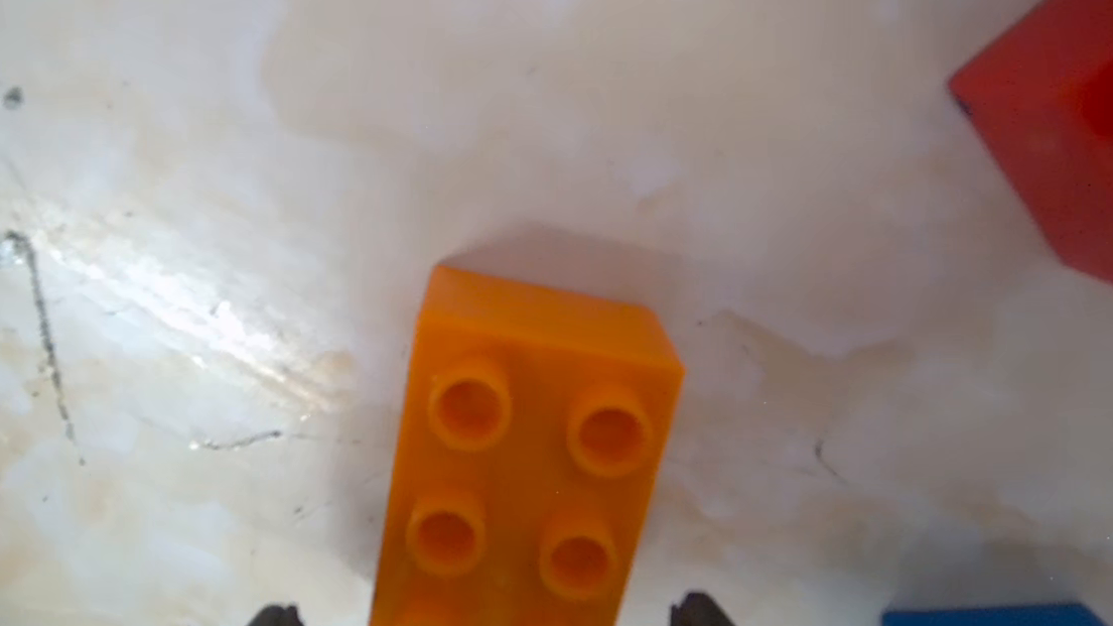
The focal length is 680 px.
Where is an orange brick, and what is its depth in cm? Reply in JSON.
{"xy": [546, 376], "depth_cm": 8.0}
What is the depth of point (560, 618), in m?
0.088
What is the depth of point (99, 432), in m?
0.104
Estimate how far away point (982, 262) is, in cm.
9.4
